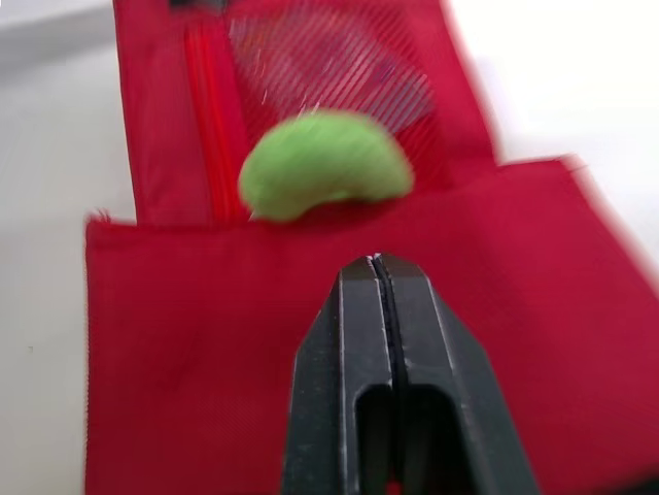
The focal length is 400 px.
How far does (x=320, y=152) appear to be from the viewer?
0.388 feet

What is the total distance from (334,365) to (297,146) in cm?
7.6

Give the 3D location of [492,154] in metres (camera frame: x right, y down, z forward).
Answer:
(0.067, -0.039, 0.165)

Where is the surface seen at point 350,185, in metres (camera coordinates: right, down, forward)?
(0.006, -0.020, 0.125)

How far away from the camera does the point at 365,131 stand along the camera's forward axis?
12.3cm

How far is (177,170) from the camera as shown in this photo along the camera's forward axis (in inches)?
6.17

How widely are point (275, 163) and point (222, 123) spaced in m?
0.052

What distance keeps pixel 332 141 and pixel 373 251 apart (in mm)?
35

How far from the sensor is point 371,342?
0.061 m

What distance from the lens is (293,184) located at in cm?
12.2

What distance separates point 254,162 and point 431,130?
0.078 metres

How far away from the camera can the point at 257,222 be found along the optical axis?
0.446 ft

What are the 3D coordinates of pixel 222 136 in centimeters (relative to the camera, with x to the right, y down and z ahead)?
(-4.2, -4.4, 15.6)

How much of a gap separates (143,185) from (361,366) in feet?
0.446

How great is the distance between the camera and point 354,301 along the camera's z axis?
68mm

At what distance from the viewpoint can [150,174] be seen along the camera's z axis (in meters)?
0.159

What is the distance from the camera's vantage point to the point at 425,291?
70mm
